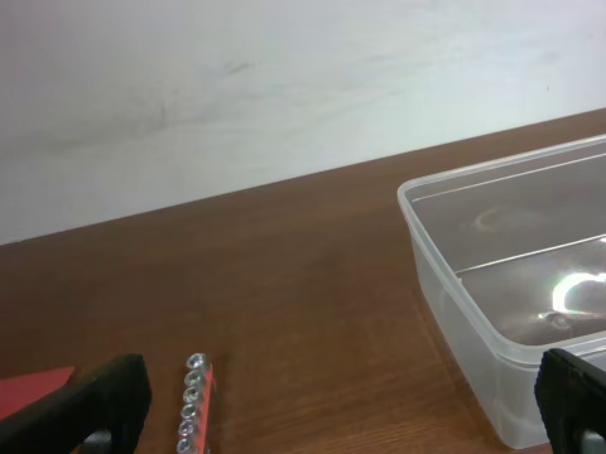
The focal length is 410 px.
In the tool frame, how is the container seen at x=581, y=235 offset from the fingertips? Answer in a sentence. It's 216 millimeters to the right, 98 millimeters down and 263 millimeters forward in the gripper's frame.
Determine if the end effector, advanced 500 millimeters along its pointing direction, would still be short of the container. Nope.
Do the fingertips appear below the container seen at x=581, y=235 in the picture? Yep.
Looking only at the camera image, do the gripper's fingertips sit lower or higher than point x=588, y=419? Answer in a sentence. In the camera image, the gripper's fingertips appear higher than point x=588, y=419.
